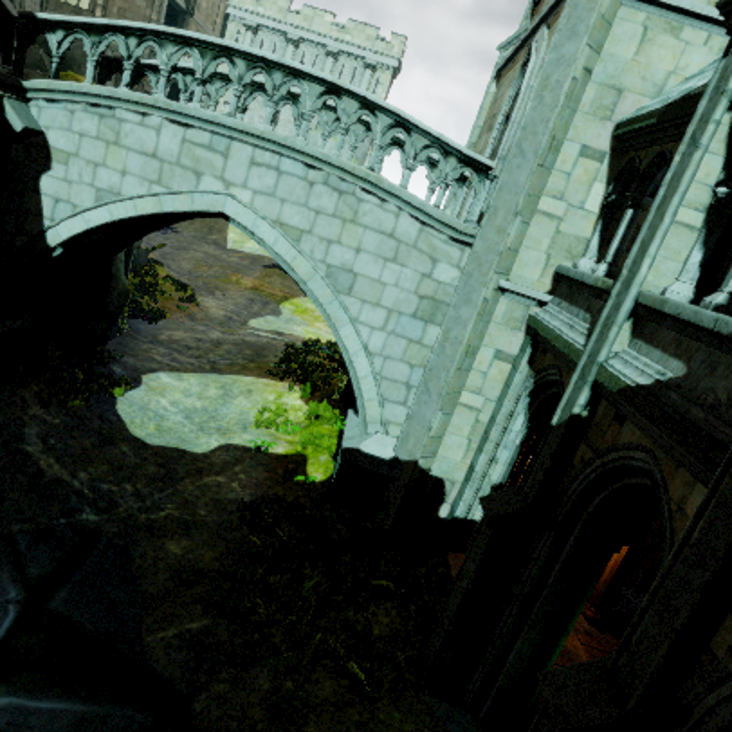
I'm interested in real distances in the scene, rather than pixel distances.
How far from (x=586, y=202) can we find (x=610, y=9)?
2841 mm

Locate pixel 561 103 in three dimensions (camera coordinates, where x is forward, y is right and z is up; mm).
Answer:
(9203, 2984, 4081)

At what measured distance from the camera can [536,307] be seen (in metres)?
10.5

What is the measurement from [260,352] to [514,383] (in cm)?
1154

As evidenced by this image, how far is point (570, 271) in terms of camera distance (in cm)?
944

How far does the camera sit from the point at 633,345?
277 inches

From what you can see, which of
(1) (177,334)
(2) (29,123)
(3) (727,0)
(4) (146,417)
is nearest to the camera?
(3) (727,0)

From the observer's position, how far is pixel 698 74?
354 inches

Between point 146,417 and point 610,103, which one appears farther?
point 146,417

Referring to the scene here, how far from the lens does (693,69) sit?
9465 millimetres

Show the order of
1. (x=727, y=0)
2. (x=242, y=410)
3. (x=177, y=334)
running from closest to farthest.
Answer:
1. (x=727, y=0)
2. (x=242, y=410)
3. (x=177, y=334)

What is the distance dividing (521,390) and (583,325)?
6.98 ft

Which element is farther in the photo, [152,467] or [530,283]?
[152,467]

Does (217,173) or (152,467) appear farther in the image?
(152,467)

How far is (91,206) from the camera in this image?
10.4 metres

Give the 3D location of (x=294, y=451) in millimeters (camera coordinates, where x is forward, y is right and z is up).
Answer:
(13531, -1728, -1996)

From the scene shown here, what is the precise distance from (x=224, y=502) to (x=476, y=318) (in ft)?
19.8

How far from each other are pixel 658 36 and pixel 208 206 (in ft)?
25.7

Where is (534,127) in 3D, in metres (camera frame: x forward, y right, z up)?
(9.48, 2.65, 3.84)

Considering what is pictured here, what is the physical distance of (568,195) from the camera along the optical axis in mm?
9995

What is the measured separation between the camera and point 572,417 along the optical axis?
7376 millimetres

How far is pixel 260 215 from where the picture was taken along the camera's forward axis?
34.0 ft

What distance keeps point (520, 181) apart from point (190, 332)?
561 inches
